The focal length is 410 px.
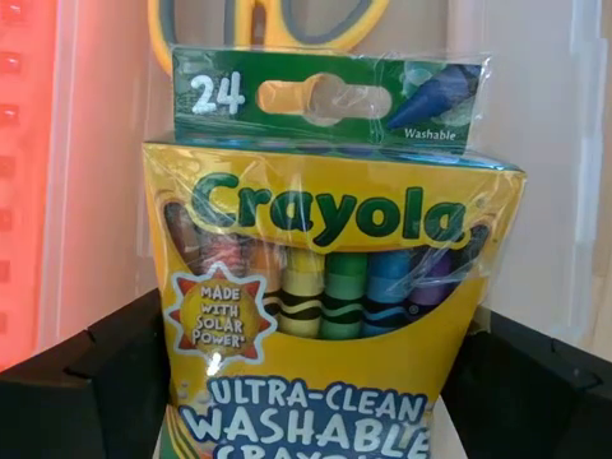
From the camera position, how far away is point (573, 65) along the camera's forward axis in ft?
0.47

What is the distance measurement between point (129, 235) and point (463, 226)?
0.10 metres

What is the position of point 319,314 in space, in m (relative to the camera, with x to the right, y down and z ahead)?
(0.002, 0.015, 0.074)

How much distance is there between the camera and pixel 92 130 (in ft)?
0.39

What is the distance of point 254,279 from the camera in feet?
0.24

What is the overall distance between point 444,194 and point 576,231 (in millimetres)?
98

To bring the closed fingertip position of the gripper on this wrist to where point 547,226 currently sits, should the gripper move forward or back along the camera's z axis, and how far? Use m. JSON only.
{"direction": "forward", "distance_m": 0.032}

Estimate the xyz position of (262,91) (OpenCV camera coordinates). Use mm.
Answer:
(-8, -26, 78)

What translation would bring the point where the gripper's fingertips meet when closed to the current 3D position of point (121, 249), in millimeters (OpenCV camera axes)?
(-57, -14, 13)

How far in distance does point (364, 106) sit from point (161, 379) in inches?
2.56

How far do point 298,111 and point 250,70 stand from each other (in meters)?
0.01

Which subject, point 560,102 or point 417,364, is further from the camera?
point 560,102

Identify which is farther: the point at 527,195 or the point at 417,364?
the point at 527,195

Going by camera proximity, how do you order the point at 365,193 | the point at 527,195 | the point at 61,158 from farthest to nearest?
the point at 527,195 > the point at 61,158 > the point at 365,193

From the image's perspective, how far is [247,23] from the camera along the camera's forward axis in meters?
0.12

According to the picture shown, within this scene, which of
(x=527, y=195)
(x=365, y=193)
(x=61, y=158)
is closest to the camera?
(x=365, y=193)

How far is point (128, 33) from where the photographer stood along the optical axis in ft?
0.40

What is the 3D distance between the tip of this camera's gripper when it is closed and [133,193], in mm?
64

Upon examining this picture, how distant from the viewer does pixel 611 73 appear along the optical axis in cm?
14.3

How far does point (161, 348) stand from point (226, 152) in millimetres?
40

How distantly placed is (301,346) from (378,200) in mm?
29

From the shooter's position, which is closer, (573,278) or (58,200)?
(58,200)

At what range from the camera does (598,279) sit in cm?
14.3

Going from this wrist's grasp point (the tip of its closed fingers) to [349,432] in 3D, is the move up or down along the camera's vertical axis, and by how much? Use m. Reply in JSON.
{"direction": "down", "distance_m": 0.019}

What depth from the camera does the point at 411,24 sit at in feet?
0.43

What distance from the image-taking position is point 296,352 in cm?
7.6

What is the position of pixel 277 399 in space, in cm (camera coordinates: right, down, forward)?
(-0.6, 3.2, 7.8)
